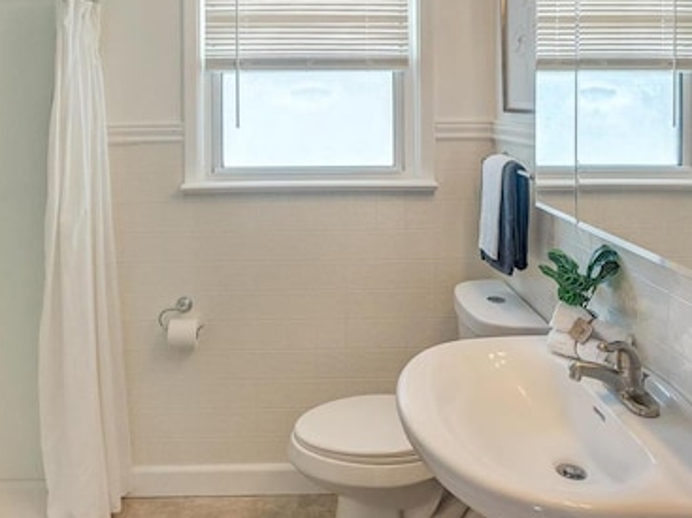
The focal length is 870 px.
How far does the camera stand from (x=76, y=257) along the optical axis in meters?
2.65

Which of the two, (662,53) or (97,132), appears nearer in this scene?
(662,53)

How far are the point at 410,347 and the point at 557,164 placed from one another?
1.18m

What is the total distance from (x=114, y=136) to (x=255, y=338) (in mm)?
848

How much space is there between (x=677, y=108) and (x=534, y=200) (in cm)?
91

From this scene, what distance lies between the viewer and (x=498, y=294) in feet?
9.05

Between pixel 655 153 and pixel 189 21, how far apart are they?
1863mm

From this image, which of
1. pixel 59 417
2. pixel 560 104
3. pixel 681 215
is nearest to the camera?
pixel 681 215

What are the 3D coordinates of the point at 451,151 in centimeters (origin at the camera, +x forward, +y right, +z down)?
(302, 36, -37)

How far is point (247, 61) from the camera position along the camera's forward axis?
9.86ft

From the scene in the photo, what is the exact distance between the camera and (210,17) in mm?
2994

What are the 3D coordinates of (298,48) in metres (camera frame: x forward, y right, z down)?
(3.02, -0.16, -0.73)

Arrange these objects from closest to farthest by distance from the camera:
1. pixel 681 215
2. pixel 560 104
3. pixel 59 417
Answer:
pixel 681 215, pixel 560 104, pixel 59 417

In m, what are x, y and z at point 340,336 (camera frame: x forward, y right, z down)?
(3.07, -0.02, 0.27)

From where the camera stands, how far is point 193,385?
10.0 ft

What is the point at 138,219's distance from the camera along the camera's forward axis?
3.00 m

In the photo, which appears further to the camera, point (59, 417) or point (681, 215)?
point (59, 417)

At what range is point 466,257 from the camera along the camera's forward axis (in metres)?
3.05

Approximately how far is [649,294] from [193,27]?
6.14 ft

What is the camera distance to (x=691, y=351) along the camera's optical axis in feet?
4.85

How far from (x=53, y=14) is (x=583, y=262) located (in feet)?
6.16

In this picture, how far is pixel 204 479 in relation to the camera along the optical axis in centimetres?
307

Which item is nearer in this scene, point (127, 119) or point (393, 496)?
point (393, 496)
